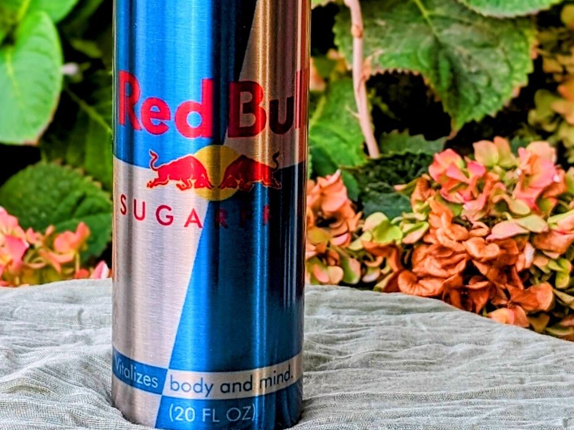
Question: Next: the red bull printed tumbler seen at 208,145 or the thin branch seen at 358,57, which is closer to the camera?
Answer: red bull printed tumbler

Question: If I'm looking through this camera, how far away is the orange dried flower cluster seen at 11,257, in inches? No need to be exact. Digits only.
Answer: 35

